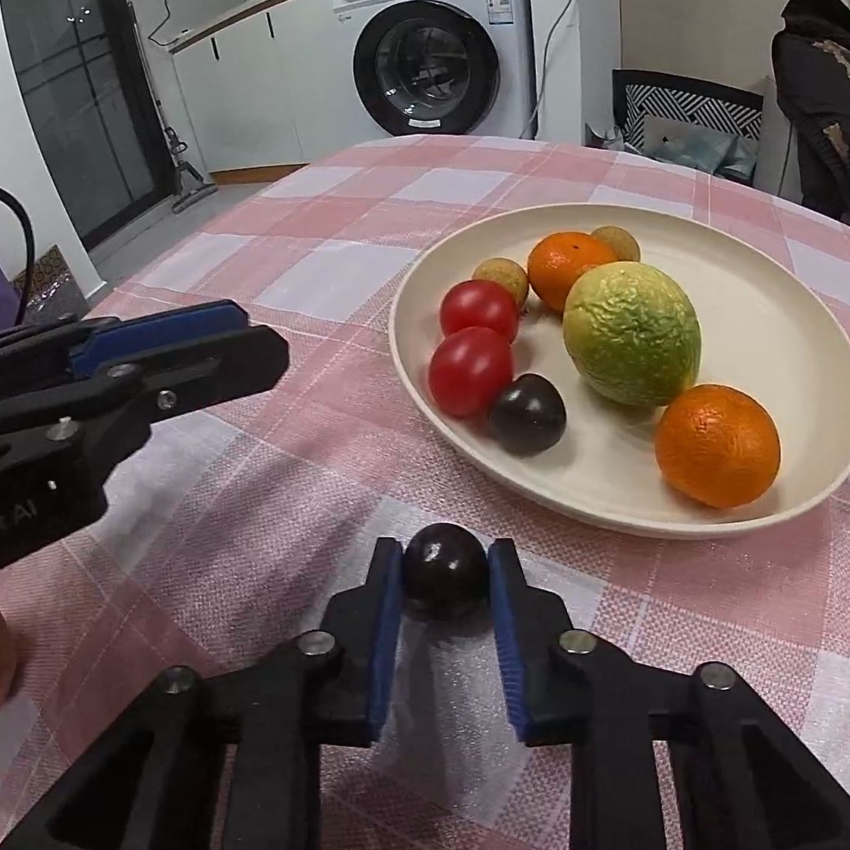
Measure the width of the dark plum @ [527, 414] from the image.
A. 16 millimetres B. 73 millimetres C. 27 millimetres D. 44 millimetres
C

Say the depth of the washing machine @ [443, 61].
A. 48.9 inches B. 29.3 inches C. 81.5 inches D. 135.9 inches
A

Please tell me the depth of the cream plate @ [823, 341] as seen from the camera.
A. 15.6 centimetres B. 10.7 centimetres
A

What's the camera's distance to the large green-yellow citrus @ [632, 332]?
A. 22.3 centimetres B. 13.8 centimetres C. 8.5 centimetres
B

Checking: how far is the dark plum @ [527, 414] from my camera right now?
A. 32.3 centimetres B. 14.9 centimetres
B

